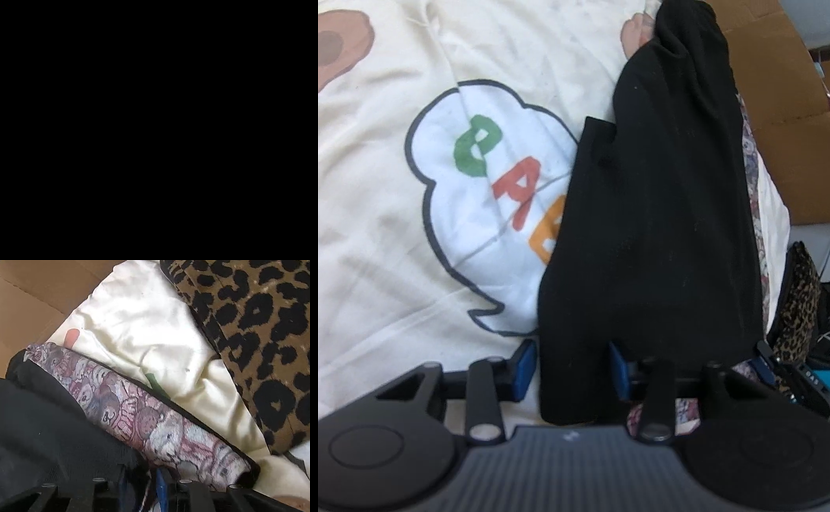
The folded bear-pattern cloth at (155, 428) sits 0.171 m from the camera.
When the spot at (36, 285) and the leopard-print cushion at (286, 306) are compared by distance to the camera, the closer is the leopard-print cushion at (286, 306).
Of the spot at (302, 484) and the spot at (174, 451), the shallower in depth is the spot at (302, 484).
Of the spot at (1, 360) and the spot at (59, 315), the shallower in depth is the spot at (59, 315).
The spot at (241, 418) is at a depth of 0.150 m.
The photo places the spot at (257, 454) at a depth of 0.133 m.
